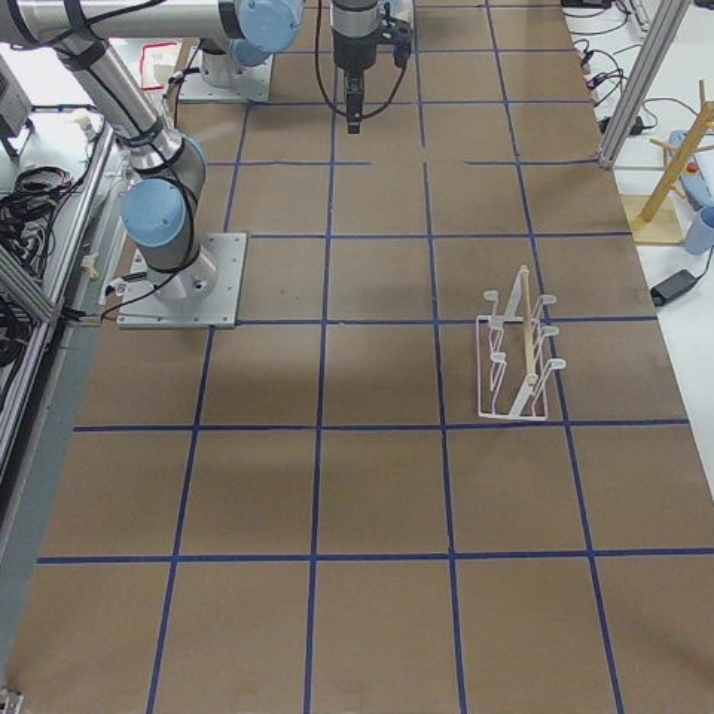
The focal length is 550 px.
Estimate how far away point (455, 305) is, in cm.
119.7
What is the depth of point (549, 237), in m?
1.29
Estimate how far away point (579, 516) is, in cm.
97.5
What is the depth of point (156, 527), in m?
0.97
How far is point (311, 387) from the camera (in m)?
1.10
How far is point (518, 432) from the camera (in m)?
1.05
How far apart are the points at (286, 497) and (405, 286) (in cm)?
52.1
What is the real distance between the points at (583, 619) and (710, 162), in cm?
122.5
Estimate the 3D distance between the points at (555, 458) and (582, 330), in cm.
29.4
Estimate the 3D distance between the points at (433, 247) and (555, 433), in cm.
50.3
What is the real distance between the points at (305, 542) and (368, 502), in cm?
12.9
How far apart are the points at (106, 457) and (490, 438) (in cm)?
72.6
